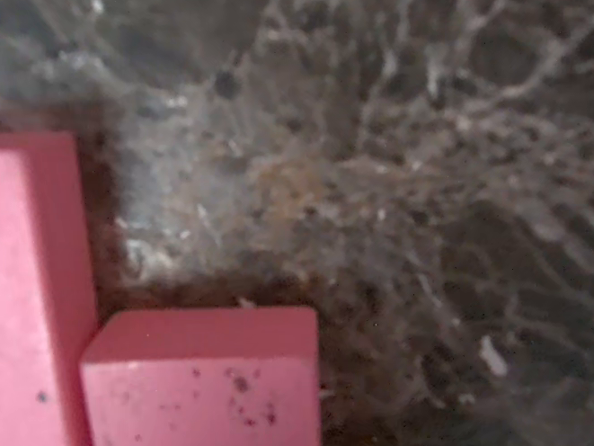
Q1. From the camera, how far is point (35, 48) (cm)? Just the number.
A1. 8

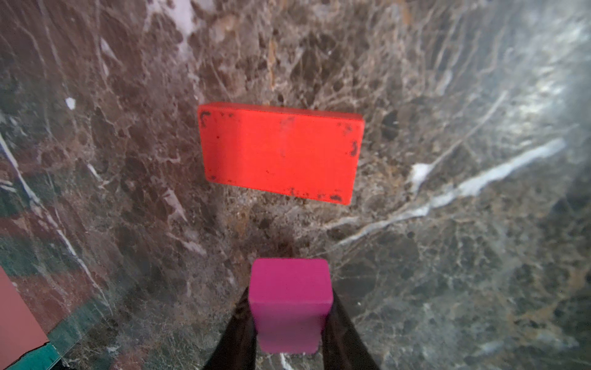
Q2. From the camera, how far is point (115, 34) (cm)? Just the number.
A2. 9

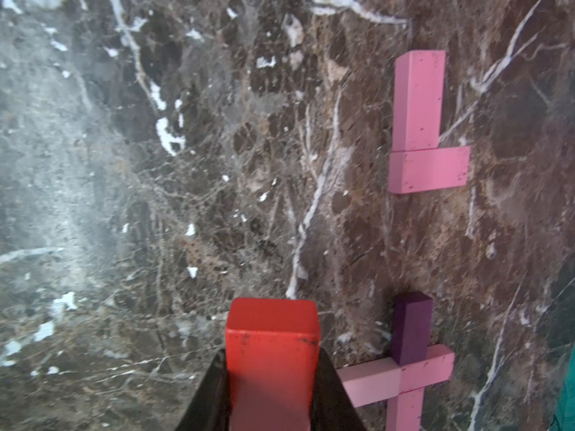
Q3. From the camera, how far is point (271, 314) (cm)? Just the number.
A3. 8

